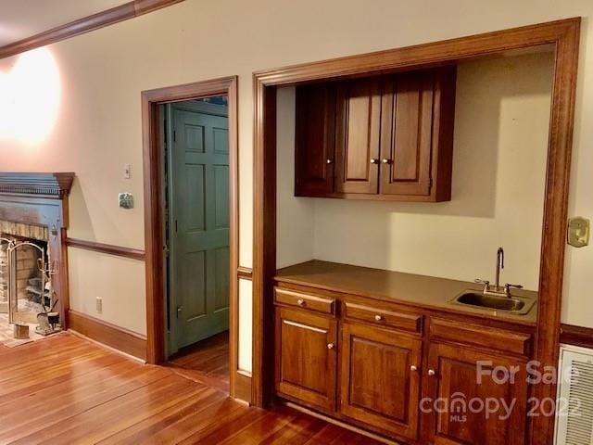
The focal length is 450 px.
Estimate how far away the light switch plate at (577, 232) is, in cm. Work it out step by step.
Edges: (578, 216), (578, 248)
Real size ≈ 12.7 cm
Size in pixels = 248 - 216 = 32 px
Depth = focal length × real size / size in pixels = 450 × 12.7 / 32 = 178.6 cm
